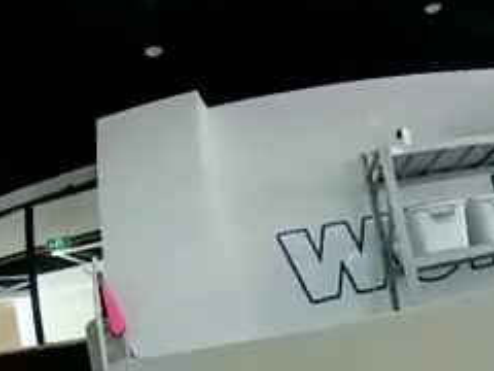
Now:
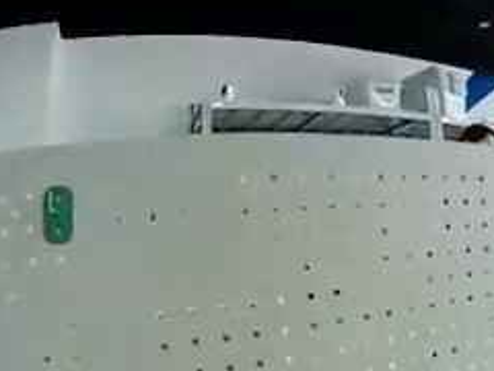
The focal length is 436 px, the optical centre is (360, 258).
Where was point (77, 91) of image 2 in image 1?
[235, 159]
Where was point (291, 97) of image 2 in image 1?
[469, 131]
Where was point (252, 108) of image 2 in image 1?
[431, 149]
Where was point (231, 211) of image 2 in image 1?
out of view
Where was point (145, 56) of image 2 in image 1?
[300, 112]
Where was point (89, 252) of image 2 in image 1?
out of view
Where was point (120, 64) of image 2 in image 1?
[276, 124]
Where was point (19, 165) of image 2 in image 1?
out of view
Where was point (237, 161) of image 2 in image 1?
out of view
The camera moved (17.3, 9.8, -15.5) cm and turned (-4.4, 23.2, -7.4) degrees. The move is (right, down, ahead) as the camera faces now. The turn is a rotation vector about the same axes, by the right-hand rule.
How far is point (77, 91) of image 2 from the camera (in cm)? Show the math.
In image 1: (235, 159)
Lens distortion: too large to triangulate
Estimated depth ≈ 231.7 cm
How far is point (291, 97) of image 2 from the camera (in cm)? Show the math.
In image 1: (469, 131)
Lens distortion: too large to triangulate
Estimated depth ≈ 298.6 cm
